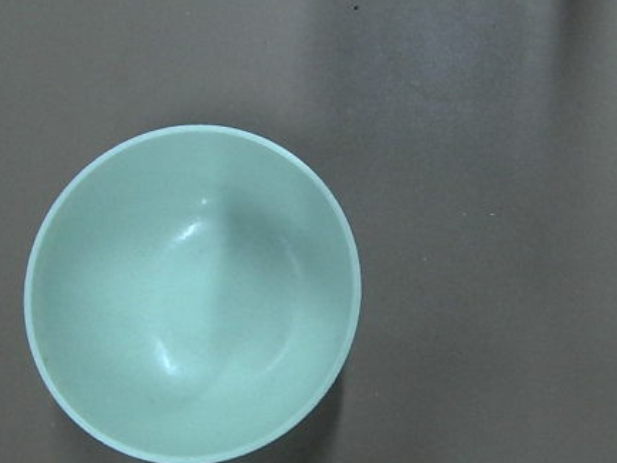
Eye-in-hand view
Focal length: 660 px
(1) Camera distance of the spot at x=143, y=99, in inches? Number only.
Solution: 13.3
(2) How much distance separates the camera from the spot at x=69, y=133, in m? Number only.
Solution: 0.339
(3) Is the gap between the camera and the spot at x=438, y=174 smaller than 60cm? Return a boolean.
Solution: True
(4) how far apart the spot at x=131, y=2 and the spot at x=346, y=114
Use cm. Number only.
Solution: 12.7
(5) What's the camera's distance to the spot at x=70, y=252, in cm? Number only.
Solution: 28.3
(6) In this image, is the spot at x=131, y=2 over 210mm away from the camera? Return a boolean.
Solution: True
